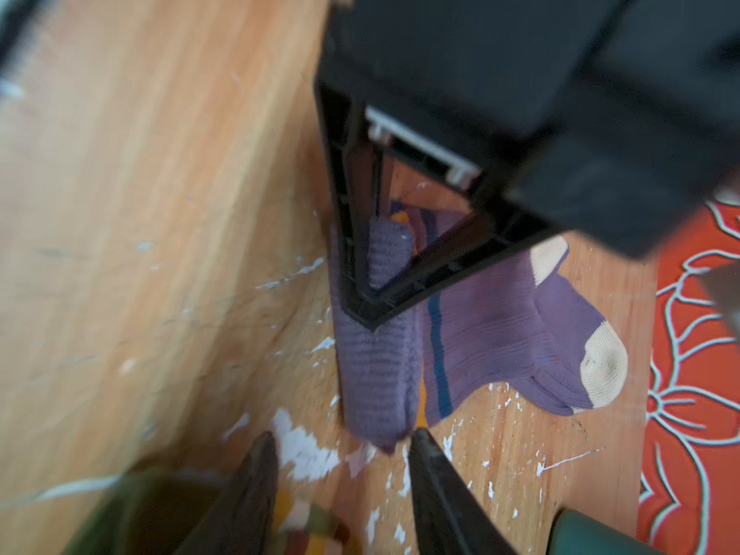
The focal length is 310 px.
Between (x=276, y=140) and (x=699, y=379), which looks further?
(x=699, y=379)

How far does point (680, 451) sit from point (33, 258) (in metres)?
0.721

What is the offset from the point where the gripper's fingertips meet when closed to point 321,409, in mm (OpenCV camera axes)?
(-11, 2, 30)

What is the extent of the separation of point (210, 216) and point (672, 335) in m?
0.699

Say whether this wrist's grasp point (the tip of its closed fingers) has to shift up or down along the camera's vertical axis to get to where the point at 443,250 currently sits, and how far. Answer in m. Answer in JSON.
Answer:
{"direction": "up", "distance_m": 0.055}

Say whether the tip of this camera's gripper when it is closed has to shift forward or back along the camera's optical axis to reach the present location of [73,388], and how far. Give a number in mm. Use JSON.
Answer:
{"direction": "back", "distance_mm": 21}

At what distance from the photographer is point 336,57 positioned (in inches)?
2.55

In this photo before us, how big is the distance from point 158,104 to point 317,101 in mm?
52

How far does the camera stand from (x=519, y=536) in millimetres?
243

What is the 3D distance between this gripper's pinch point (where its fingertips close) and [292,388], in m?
0.031

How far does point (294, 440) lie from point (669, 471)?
2.075 ft

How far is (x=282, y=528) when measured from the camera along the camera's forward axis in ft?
0.355

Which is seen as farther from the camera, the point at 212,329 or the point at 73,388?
the point at 212,329

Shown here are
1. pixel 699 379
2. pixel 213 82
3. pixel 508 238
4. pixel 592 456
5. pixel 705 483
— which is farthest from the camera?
pixel 699 379

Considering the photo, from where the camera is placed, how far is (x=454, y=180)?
0.073 meters

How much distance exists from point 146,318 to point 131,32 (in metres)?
0.076

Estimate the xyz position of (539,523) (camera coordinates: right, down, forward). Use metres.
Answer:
(0.134, 0.185, 0.267)

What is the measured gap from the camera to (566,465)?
11.95 inches

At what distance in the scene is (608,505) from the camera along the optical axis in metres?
0.393

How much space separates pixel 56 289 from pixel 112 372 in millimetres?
24

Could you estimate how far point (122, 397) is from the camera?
81mm

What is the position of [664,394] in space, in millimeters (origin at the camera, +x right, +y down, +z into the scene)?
(453, 169, 526)

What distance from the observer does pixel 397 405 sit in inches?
4.31

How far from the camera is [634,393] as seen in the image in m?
0.464

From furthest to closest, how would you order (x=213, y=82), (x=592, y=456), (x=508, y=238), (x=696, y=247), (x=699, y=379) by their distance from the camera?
1. (x=696, y=247)
2. (x=699, y=379)
3. (x=592, y=456)
4. (x=213, y=82)
5. (x=508, y=238)

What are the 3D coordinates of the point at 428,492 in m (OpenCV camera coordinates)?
(0.014, 0.049, 0.079)

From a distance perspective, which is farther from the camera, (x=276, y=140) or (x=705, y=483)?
(x=705, y=483)
